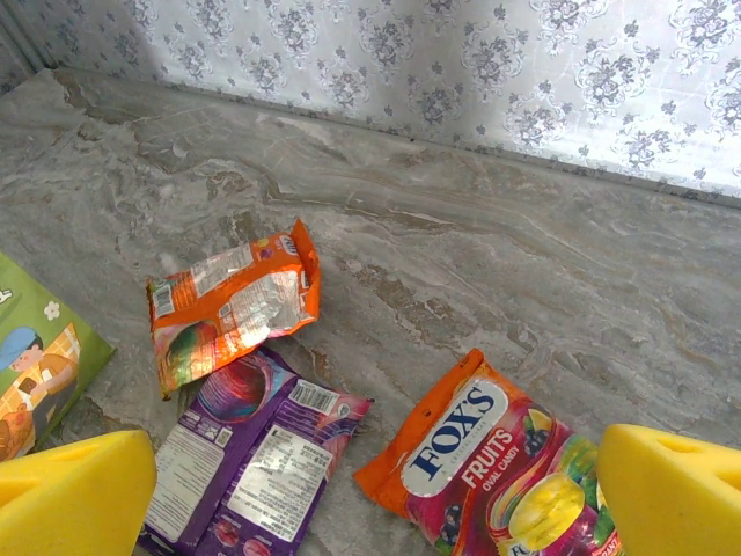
the orange-yellow packet L-R distance from jaws: Right: 0.082m
range to the orange-yellow packet: 0.292m
remaining gripper advance to the bag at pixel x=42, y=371: 0.199m
